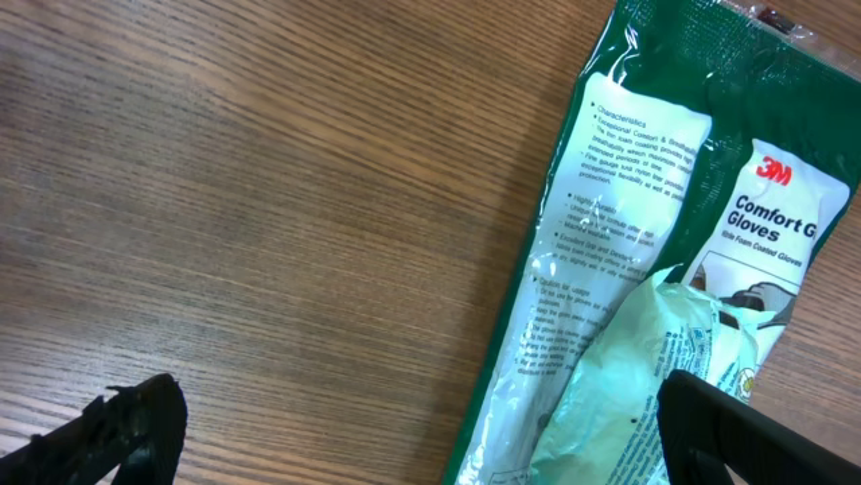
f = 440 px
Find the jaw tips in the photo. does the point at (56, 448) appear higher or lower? lower
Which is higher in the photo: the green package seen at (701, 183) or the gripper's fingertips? the green package seen at (701, 183)
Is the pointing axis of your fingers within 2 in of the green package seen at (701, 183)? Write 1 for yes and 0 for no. 0
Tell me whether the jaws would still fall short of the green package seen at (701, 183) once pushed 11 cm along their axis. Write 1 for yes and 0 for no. 0
